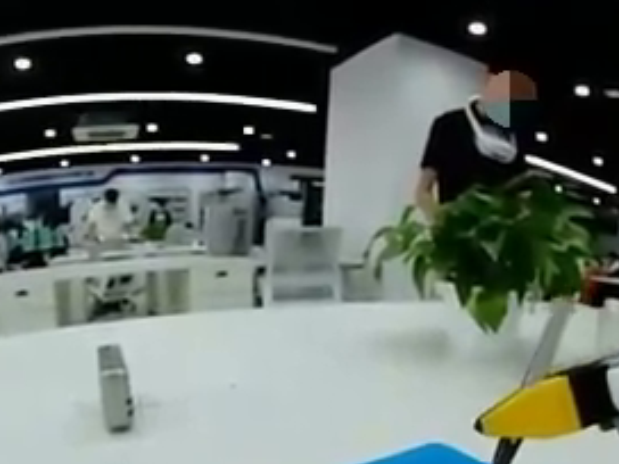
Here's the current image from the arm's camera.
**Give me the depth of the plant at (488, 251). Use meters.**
0.685 meters.

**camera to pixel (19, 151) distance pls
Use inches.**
185.7 inches.

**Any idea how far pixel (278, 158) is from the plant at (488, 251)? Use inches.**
189.4 inches.

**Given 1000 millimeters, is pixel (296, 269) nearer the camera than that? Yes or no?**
No.

